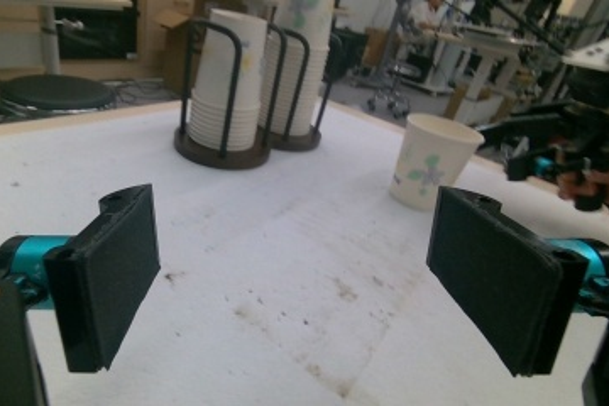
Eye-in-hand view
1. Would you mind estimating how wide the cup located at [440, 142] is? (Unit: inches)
Around 2.2 inches across.
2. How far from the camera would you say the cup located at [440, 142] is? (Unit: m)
I'd say 0.331 metres.
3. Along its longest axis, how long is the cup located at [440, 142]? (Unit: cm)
Somewhere around 9.9 centimetres.
